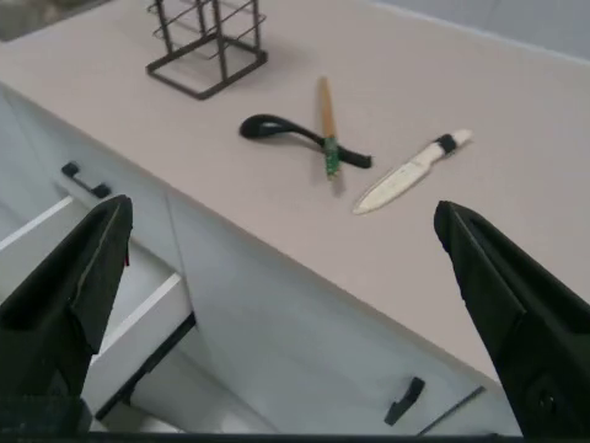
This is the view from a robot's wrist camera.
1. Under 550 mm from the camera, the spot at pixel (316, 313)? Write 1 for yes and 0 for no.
1
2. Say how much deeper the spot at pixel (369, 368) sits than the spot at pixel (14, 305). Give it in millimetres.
382 mm
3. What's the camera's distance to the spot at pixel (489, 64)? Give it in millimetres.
706 mm
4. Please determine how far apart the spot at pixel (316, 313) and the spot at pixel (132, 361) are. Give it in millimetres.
396 mm
